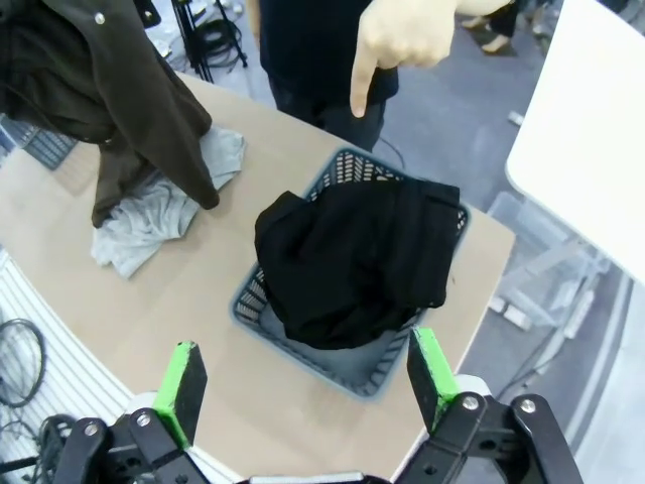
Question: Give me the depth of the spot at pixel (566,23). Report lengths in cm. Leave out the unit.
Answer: 83.6

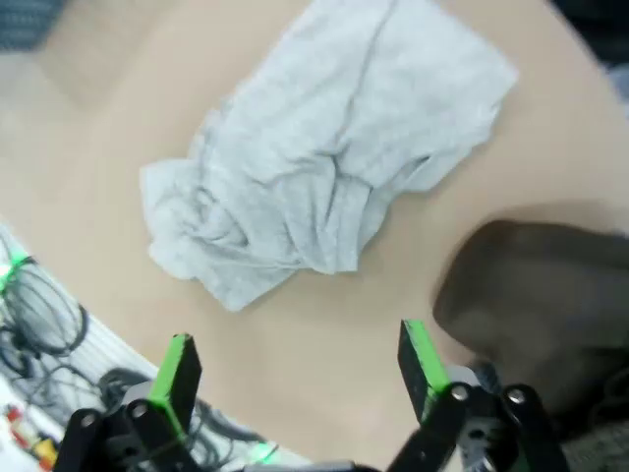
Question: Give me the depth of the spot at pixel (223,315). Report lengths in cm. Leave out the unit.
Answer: 36.7

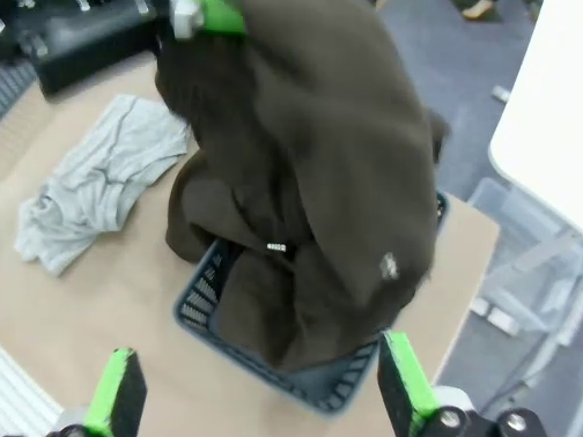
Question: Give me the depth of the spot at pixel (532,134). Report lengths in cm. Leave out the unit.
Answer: 69.8

